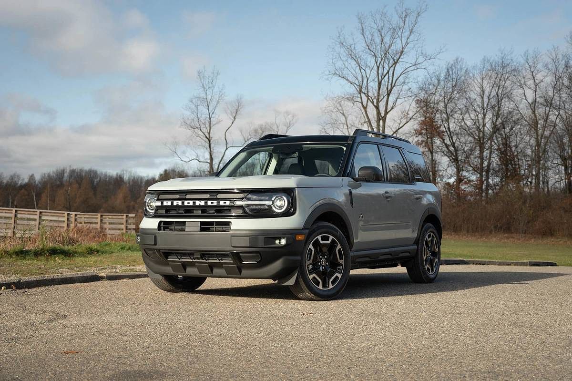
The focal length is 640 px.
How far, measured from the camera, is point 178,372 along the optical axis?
4234 millimetres

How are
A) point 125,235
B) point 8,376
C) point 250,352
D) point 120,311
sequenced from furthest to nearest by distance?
point 125,235 > point 120,311 > point 250,352 > point 8,376

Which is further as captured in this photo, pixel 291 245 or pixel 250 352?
pixel 291 245

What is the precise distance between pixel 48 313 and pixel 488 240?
3512 centimetres

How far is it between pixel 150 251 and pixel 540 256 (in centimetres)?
1999

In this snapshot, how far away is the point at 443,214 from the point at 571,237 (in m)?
8.45

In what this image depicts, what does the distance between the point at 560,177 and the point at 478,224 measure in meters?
9.37

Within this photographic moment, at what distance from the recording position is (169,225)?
25.0ft

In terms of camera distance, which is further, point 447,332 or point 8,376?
point 447,332

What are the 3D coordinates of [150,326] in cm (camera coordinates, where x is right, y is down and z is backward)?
(-125, 126, -589)

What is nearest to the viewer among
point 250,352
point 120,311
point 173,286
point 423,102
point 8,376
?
point 8,376

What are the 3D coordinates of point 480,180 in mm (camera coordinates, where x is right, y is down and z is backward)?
(14892, -804, -48750)

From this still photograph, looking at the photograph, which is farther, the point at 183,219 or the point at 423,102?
the point at 423,102

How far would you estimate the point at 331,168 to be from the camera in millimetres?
8422

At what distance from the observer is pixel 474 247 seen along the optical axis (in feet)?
98.2

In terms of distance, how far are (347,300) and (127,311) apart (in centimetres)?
264

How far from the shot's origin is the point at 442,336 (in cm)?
554

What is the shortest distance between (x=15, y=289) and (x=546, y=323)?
6.58m

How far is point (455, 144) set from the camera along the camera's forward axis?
51.6 metres

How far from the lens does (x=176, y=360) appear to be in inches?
180

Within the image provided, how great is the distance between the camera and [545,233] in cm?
3888

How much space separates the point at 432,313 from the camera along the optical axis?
6840 mm

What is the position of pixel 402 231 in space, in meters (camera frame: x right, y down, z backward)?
(1.72, 0.61, -9.45)
